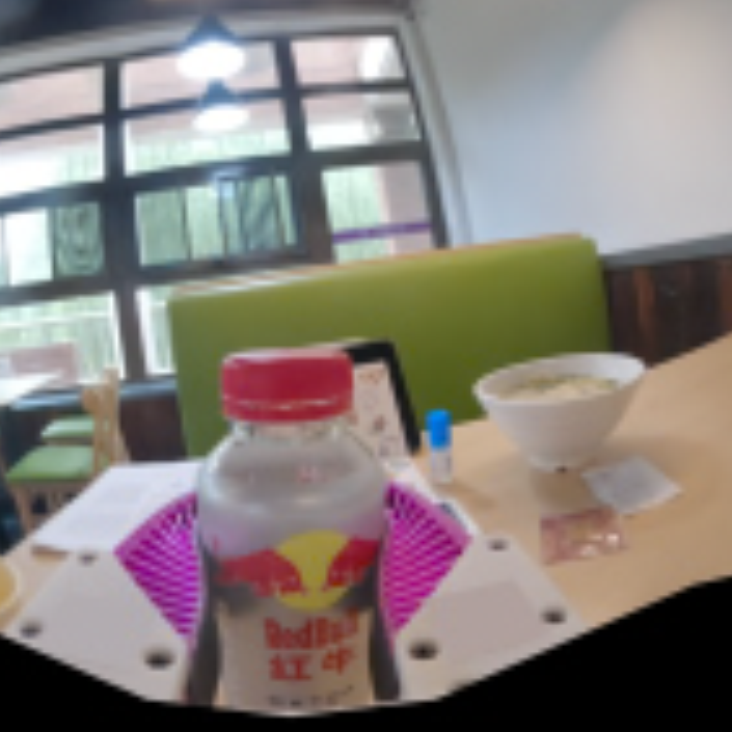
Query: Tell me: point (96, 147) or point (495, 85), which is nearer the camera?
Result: point (495, 85)
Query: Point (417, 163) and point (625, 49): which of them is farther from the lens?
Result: point (417, 163)
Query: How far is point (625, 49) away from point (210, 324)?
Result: roughly 1.63 meters
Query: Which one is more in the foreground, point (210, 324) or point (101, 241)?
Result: point (210, 324)
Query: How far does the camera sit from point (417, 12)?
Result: roughly 2.44 meters
